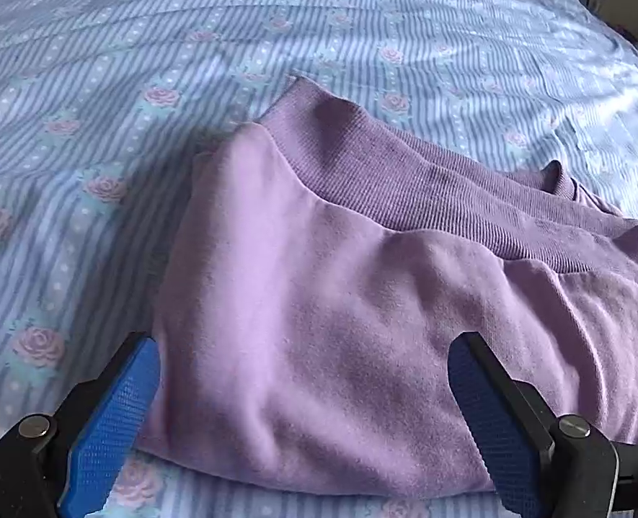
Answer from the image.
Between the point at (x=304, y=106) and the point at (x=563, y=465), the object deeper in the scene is the point at (x=304, y=106).
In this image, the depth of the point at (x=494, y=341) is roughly 17.5 cm.
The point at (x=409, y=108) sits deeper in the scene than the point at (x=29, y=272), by 14.0 cm.
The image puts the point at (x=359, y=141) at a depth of 22.5 cm.
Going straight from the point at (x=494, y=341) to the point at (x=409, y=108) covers 19.4 cm.
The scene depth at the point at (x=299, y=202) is 20.6 cm.
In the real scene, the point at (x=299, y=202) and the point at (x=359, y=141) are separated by 5.0 cm, point to point.
